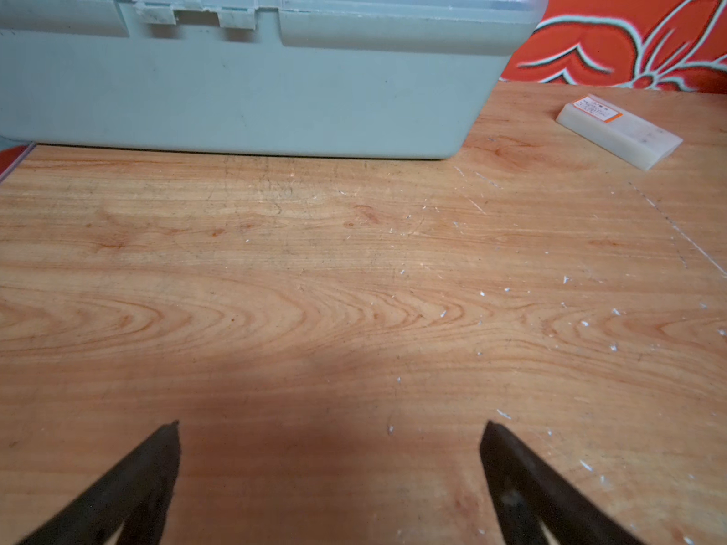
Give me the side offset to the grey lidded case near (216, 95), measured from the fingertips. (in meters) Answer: 0.077 m left.
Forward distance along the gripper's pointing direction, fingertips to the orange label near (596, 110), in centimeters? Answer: Around 29.1 cm forward.
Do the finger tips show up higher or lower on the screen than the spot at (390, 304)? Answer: The finger tips are lower in the photo.
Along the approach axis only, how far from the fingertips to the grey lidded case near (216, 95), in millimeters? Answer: About 179 mm.
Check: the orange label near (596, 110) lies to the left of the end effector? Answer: nope
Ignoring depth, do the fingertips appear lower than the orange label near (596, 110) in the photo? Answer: Yep.
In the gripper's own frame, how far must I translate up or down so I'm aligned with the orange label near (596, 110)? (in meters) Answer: It's 0.079 m up in the gripper's frame.
